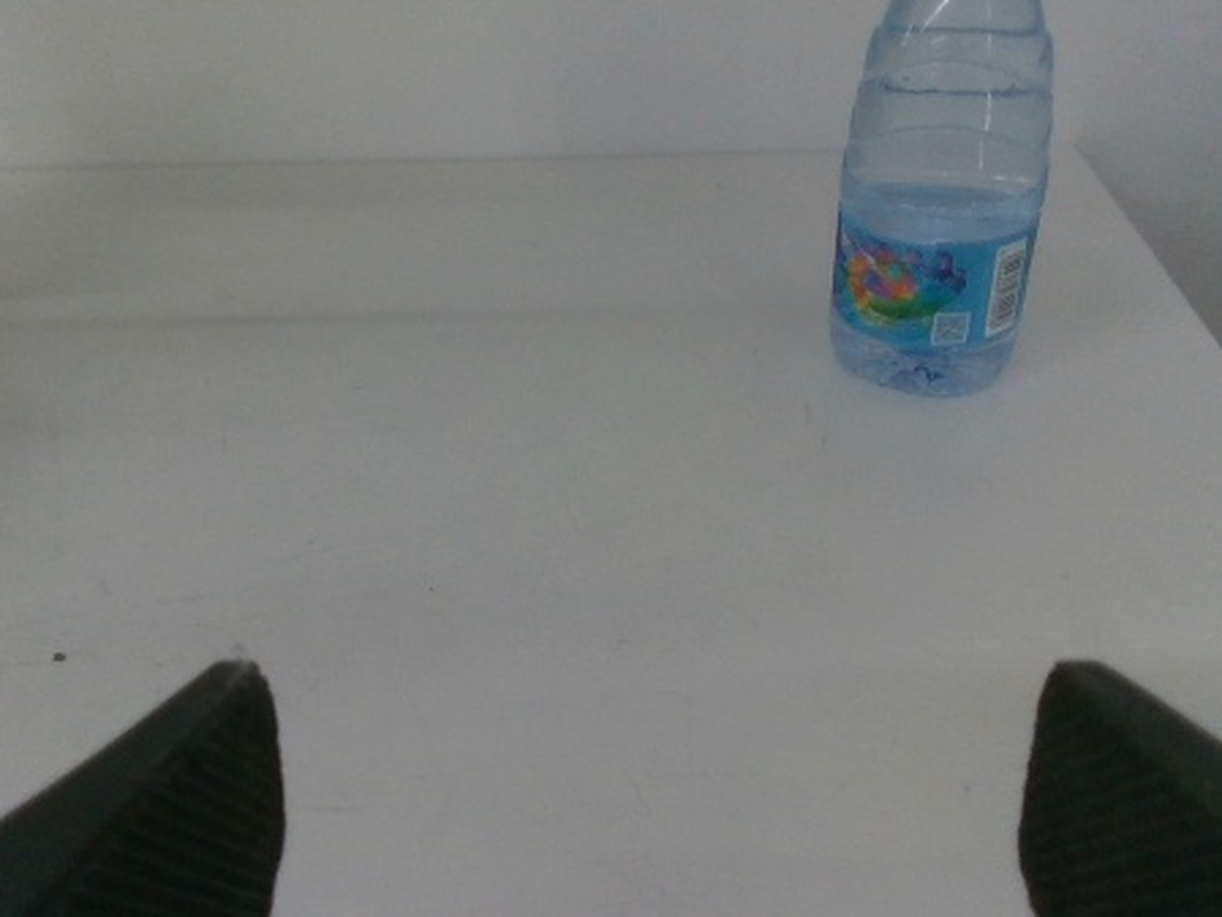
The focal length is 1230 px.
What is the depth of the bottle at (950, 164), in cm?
38.6
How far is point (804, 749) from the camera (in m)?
0.311
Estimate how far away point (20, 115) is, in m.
0.619
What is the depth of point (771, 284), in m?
0.508
